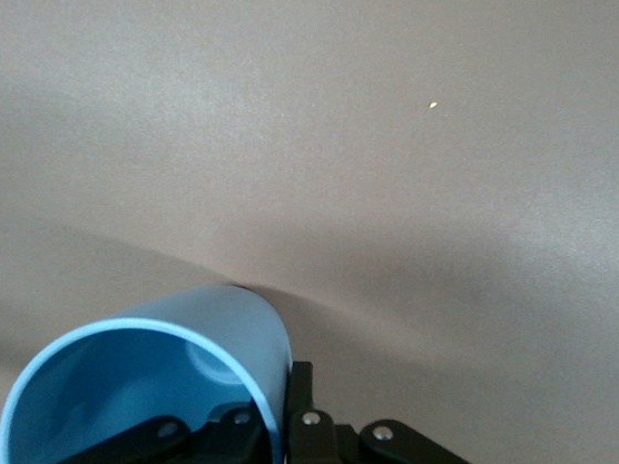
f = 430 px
1. What is the distance between the surface at <275, 385> and the cup at <150, 397>, measured point to point, in mm? Leave out the unit.
80
2. How far does the cup at <150, 397> lie from the point of view of this shot, in mm? Leave out the unit.
182
3. Tell me the distance from the camera to the surface at <501, 117>. Use mm. Leave out the unit.
204
4. Could you estimate how far the surface at <420, 190> is from the camera, in mm? Leave out the unit.
208
5. How far back from the lens is the surface at <180, 221>, in mm? Leave out the unit.
211
6. How far from the camera would you say the surface at <609, 232> is, in mm? Leave out the unit.
209
7. For this image, determine the depth of the surface at <275, 385>. Use mm. Leave out the unit.
131
